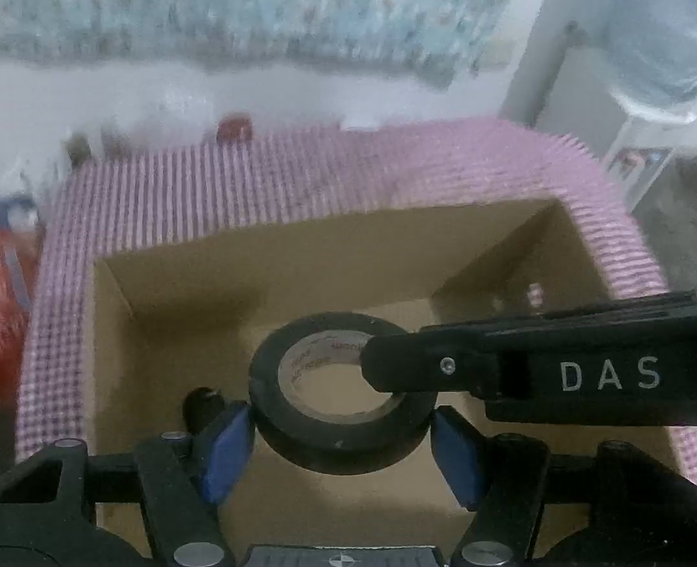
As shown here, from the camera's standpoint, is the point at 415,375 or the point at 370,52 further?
the point at 370,52

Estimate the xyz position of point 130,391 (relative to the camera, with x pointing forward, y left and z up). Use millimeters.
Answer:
(256, 127, -62)

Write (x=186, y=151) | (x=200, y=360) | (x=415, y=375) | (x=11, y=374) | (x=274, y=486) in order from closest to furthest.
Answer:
(x=415, y=375)
(x=274, y=486)
(x=200, y=360)
(x=186, y=151)
(x=11, y=374)

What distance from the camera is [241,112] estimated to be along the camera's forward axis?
3.009 ft

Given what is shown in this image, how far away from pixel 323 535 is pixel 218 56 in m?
0.811

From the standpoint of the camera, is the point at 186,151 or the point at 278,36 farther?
the point at 278,36

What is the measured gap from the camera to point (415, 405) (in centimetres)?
13.4

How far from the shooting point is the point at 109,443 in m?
0.200

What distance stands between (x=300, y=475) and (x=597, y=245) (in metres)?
0.342

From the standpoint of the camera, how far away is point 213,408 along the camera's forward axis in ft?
0.982

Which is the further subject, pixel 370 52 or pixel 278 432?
pixel 370 52

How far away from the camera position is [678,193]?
3.923ft

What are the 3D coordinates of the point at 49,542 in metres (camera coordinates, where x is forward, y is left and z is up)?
(0.055, 0.045, -0.039)

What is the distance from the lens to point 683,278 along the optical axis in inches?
40.10

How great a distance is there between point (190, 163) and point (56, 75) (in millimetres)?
554

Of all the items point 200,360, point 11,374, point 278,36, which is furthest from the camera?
point 278,36

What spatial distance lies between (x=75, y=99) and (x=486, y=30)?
0.812 metres

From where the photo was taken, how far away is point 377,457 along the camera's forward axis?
0.423 ft

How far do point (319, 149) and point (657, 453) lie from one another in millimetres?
383

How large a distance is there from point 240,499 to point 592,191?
1.447ft

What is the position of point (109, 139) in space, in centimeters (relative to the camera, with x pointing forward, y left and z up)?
(87.7, 48.9, 29.9)

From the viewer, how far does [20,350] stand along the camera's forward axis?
596 mm

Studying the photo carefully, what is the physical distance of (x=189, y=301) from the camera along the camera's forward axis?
30.1 centimetres
